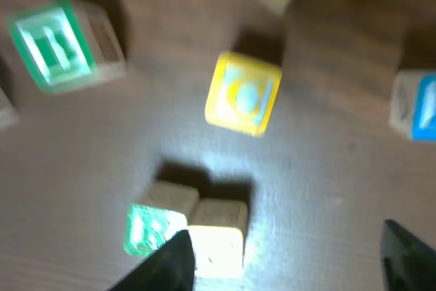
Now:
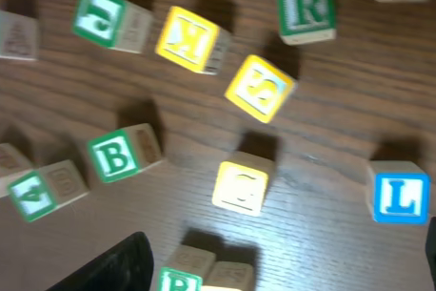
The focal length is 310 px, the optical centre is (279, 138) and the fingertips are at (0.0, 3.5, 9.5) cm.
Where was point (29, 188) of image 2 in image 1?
out of view
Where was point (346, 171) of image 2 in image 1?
[368, 84]
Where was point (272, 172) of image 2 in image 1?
[279, 82]
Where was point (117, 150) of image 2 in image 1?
[59, 36]
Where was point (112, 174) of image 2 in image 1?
[54, 79]
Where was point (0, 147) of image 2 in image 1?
out of view
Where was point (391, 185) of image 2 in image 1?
out of view
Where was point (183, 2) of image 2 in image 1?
out of view
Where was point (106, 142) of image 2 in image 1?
[39, 21]
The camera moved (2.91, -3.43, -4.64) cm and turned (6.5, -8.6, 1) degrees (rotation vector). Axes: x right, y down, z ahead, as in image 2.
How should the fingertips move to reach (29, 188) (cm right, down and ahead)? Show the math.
Same point in image 1: out of view, so can't triangulate
Depth ≈ 21.2 cm
Right of the camera ≈ -17.4 cm
Down from the camera ≈ 3.4 cm
From the fingertips = (right, down, depth) − fingertips = (-17.4, 3.4, 21.2) − (0.0, 3.5, 9.5) = (-17.4, -0.1, 11.7) cm
Would closing now pinch that exact spot? no
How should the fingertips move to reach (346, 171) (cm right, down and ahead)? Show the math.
Same point in image 1: (368, 84)
Lens distortion: small
Corrected for the turn = (368, 84) rotated by (-6.5, 8.6, -1) degrees = (419, 116)
Parallax in x = 419 − 346 = 73 px
Pixels from centre = 419 − 279 = 140 px
Depth = (focal length × move right − pixels from centre × move ahead) ÷ parallax = (310 × 2.91 − 140 × (-4.64)) ÷ 73 = (902.1 − (-649.6)) ÷ 73 = 1551.7 ÷ 73 = 21.3 cm
Right of the camera = (x − centre x) × depth ÷ focal length = (346 − 279) × 21.3 ÷ 310 = 4.6 cm
Down from the camera = (y − centre y) × depth ÷ focal length = (171 − 138) × 21.3 ÷ 310 = 2.3 cm
From the fingertips = (right, down, depth) − fingertips = (4.6, 2.3, 21.3) − (0.0, 3.5, 9.5) = (4.6, -1.2, 11.8) cm
Would closing now pinch that exact spot? no
